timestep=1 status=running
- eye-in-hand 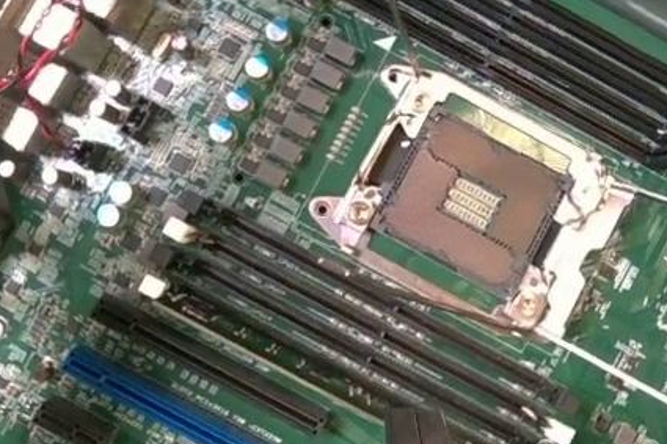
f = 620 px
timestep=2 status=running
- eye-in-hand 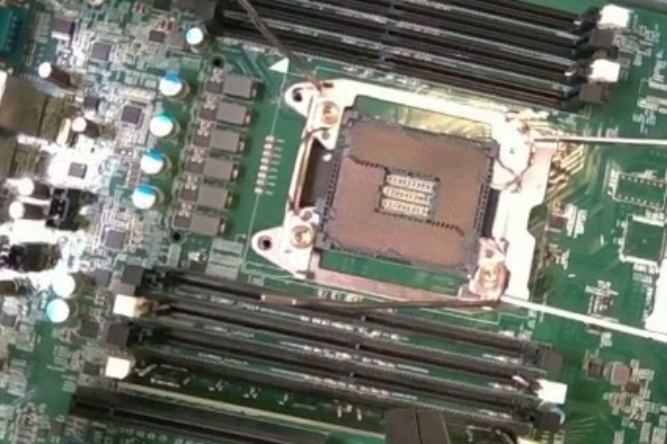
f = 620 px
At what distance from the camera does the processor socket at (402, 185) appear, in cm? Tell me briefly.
The processor socket at (402, 185) sits about 23.2 cm away.

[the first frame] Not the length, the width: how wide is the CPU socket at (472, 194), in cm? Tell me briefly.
8.7 cm

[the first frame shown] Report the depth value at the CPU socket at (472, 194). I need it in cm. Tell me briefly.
The depth is 23.2 cm.

